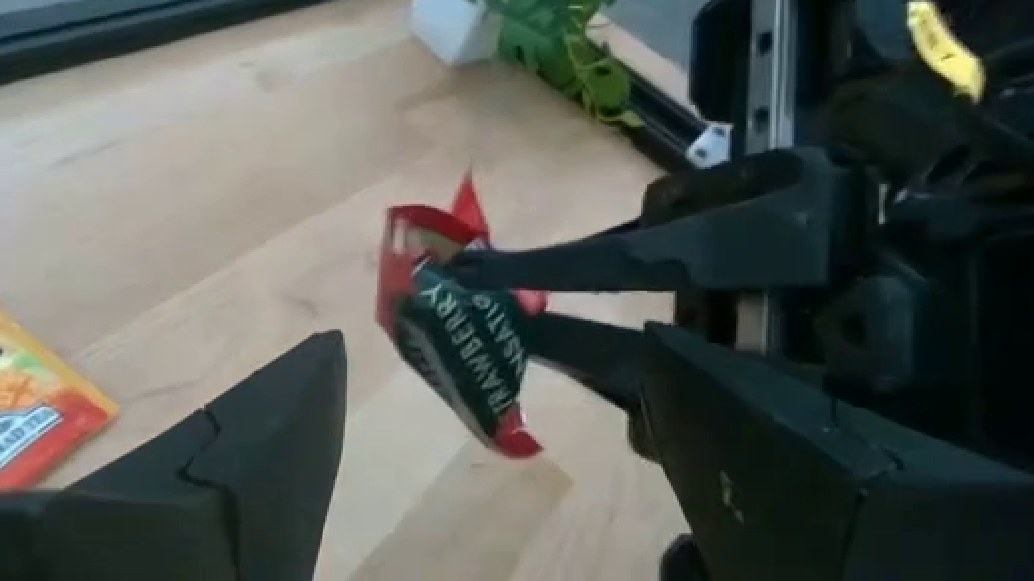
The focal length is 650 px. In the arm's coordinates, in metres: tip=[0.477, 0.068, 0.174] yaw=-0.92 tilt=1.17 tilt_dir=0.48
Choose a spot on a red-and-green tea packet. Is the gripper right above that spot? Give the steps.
Red-and-green tea packet: at (461, 328)
Going straight down, the gripper lands at: (443, 398)
Gap right in the image ≈ 0.000 m
Gap up in the image ≈ 0.010 m
Image right, in the arm's axes = (cos(yaw), sin(yaw)) = (cos(-0.92), sin(-0.92)) = (0.606, -0.796)
Image up, in the arm's axes = (-sin(yaw), cos(yaw)) = (0.796, 0.606)
Move = gap right × image right + gap up × image up = 0.000 × (0.606, -0.796) + 0.010 × (0.796, 0.606) = (0.008, 0.006) m
Target = tip + move = (0.477, 0.068) + (0.008, 0.006) = (0.485, 0.074) m
Length of the move = √(0.008² + 0.006²) = 0.010 m
Lined up (within 0.02 m)? 0.010 < 0.02, so yes
